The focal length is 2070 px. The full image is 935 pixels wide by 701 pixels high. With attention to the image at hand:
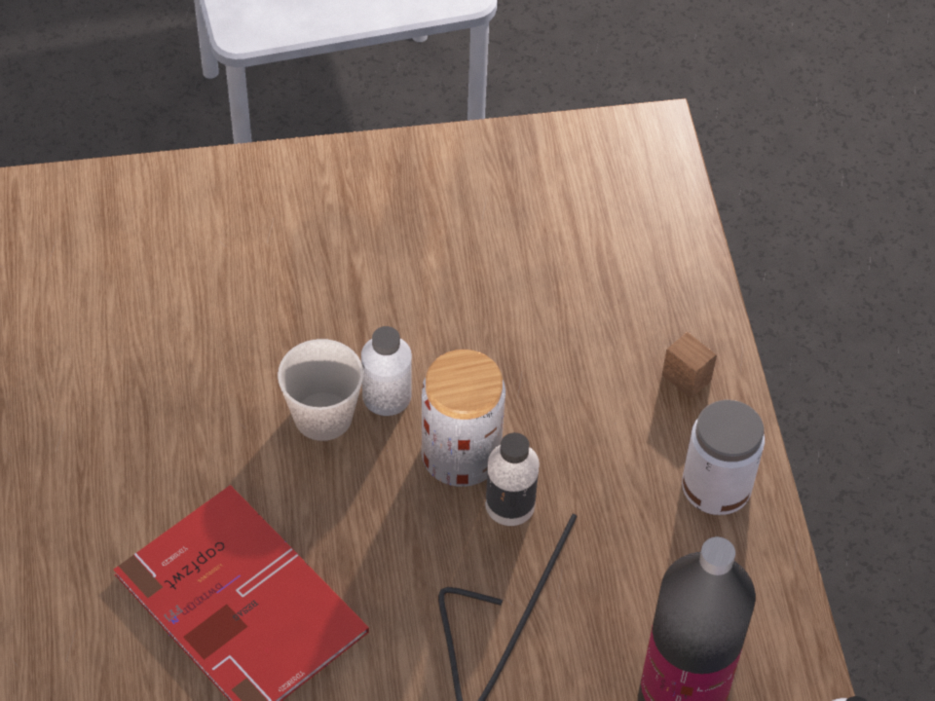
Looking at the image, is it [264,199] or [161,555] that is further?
[264,199]

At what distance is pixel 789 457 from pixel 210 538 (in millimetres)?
1306

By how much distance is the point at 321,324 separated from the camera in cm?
235.3

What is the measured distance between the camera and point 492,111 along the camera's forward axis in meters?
3.623

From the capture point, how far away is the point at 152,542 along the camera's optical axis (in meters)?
2.173

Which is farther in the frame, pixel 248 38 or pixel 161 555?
pixel 248 38

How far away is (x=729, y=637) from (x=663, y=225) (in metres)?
0.691

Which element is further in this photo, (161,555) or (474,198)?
(474,198)

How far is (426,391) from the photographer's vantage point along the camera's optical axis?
2.141 meters

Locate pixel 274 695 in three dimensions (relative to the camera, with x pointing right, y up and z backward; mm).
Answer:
(-194, -346, -2077)

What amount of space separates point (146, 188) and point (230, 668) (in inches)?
25.50

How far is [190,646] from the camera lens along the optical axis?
82.90 inches

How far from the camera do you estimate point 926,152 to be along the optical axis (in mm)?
3593

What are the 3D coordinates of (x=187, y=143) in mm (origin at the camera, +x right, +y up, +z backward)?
(-482, 356, -3565)

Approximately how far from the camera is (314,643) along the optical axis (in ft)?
6.927

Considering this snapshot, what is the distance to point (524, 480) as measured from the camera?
7.024 feet

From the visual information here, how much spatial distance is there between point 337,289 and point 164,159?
0.943ft

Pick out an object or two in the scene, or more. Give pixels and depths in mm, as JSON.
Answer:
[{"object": "block", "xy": [689, 364], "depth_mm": 2270}]
